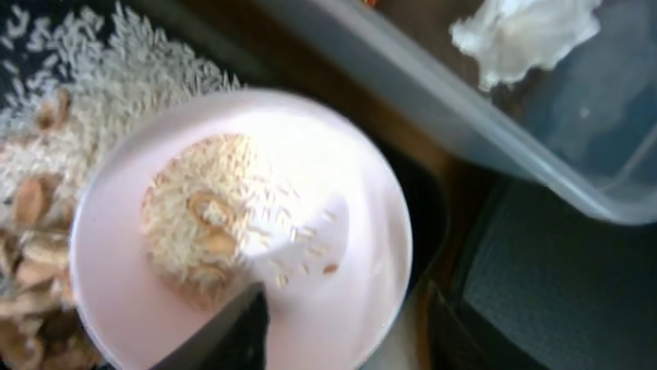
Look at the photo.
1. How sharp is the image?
Somewhat blurry
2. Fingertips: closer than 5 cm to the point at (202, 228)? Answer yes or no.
No
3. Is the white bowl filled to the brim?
No, it's mostly empty.
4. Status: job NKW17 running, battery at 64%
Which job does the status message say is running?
NKW17
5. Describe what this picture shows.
A white bowl holding some rice-like grains sits between dark gripper fingers, with more grains and brown nut-like pieces on the left and a clear plastic container at the upper right.
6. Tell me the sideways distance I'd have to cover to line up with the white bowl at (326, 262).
Left 1.0 cm
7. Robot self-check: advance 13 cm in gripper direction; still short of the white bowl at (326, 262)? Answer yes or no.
No
